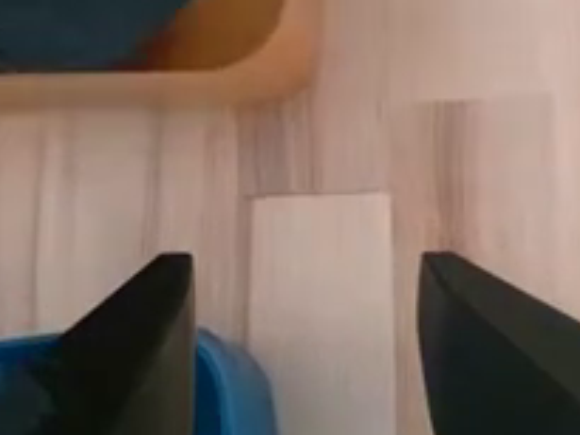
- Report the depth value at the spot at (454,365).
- It's 94 millimetres away.
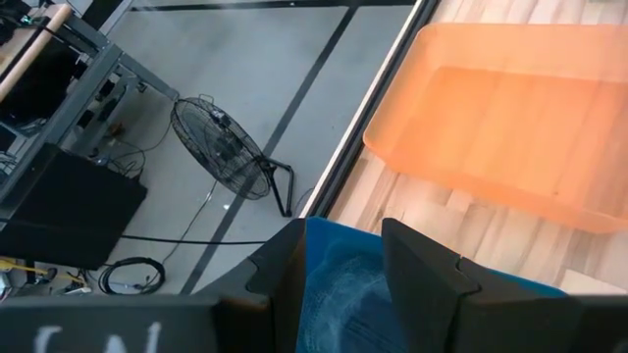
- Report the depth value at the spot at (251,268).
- It's 71 millimetres away.
